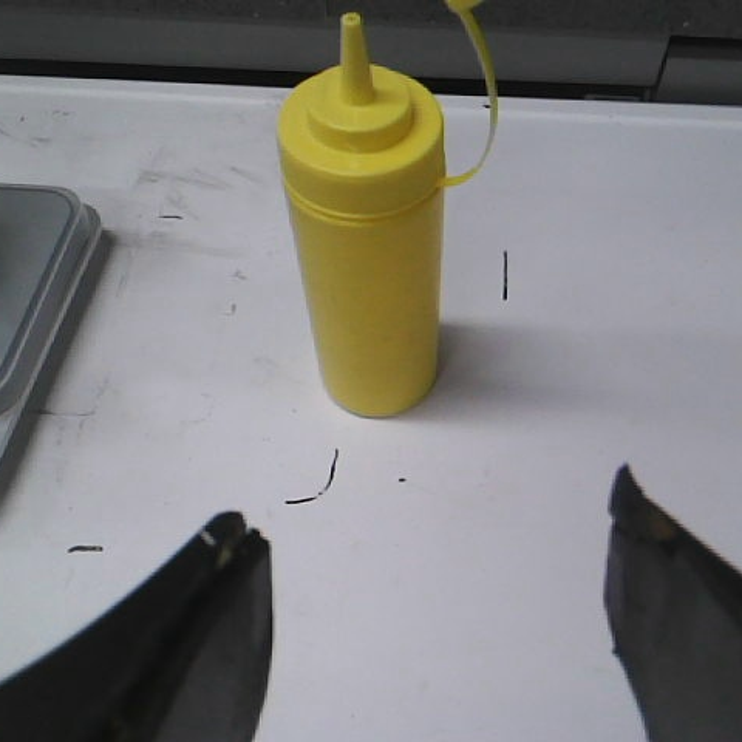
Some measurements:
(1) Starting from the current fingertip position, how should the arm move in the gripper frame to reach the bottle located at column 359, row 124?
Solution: Left: 1.0 inches, up: 2.1 inches, forward: 6.7 inches
